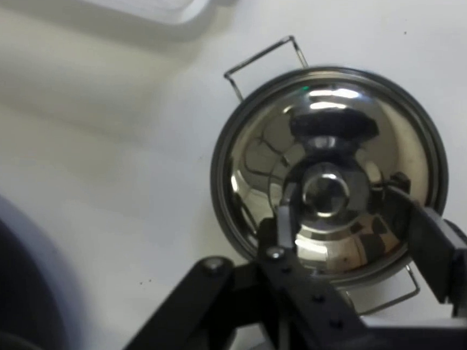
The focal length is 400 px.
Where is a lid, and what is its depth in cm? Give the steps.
Position in the image: (330, 131)
Opposite edges: (220, 137), (442, 207)
Apparent span = √((442 − 220)² + (207 − 137)²) = 233 px
Real span ≈ 10.6 cm
Distance = focal length × real span / apparent span = 400 × 10.6 / 233 = 18.2 cm
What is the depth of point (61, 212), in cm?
22.7
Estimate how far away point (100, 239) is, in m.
0.23
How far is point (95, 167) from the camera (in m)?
0.22
